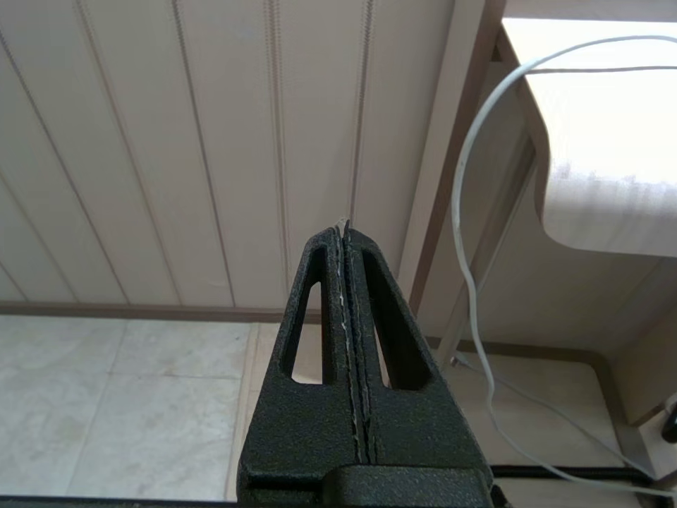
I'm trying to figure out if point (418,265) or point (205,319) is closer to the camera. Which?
point (418,265)

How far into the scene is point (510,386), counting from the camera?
96.2cm

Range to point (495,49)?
41.8cm

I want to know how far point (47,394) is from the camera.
87.2cm

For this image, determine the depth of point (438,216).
56.6cm

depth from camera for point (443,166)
51.7cm

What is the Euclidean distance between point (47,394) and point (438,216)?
83.2cm

